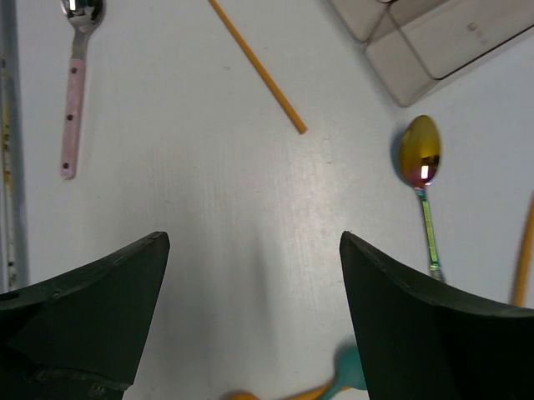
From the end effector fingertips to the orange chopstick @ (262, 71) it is 23 cm.
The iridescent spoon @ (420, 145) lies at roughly 30 cm from the camera.
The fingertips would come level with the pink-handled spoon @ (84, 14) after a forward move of 26 cm.
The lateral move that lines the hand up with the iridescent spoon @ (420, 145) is 14 cm to the right.
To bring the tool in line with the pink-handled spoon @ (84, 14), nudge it left.
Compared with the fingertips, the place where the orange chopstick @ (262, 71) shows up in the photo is higher.
